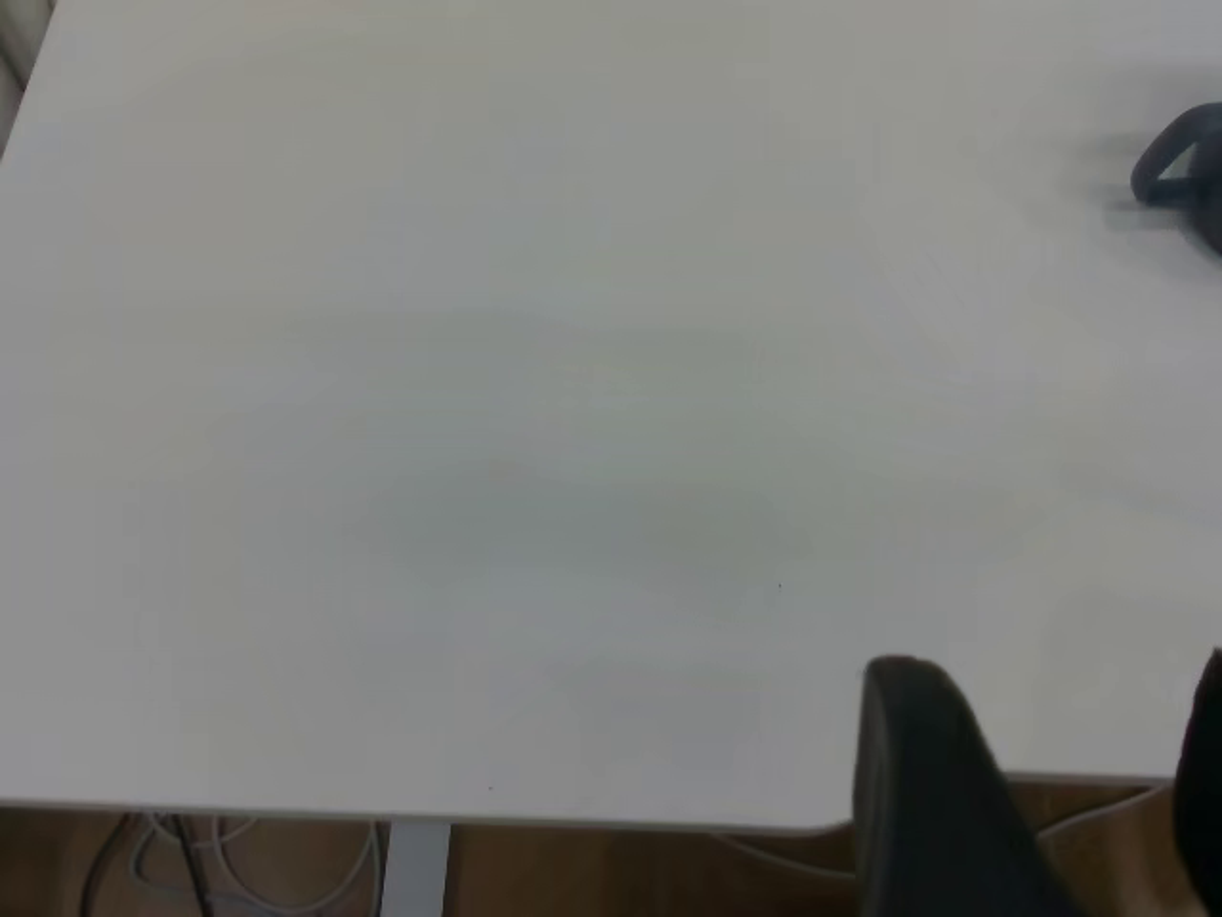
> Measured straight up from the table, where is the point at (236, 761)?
0.0 cm
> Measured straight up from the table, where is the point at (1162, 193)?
1.8 cm
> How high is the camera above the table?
45.3 cm
